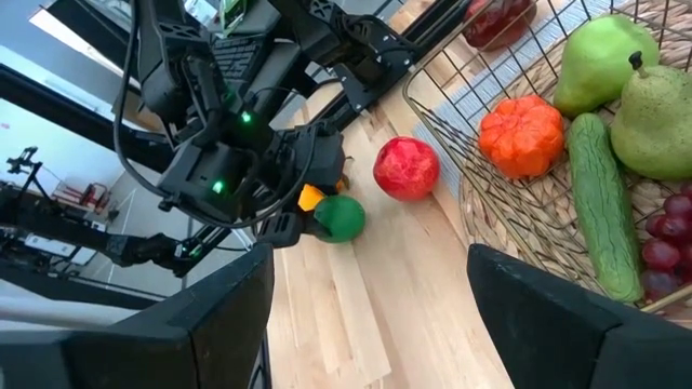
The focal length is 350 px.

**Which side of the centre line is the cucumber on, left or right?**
right

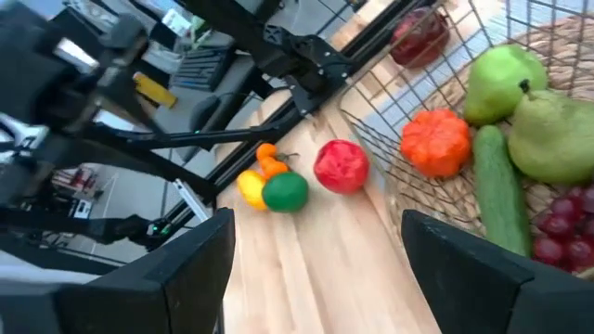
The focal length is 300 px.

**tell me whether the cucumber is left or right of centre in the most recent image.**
right

